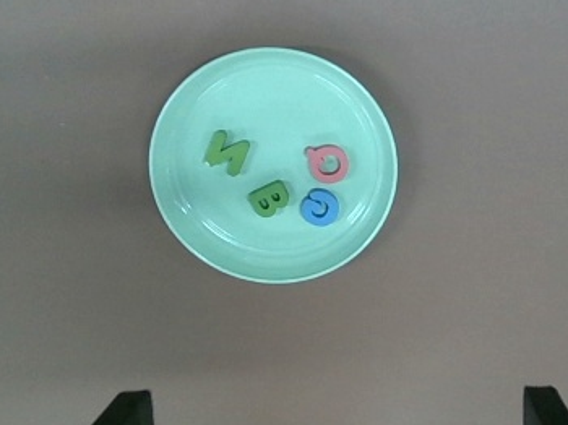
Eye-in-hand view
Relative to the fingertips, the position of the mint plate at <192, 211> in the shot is higher.
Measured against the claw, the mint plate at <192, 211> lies left.
